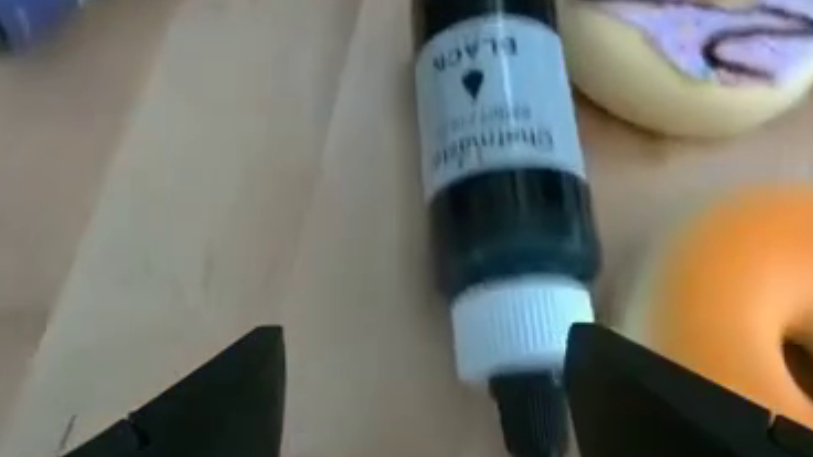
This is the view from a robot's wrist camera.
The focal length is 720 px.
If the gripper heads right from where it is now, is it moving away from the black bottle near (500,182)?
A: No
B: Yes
A
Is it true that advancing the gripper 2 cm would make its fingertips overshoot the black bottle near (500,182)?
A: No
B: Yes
A
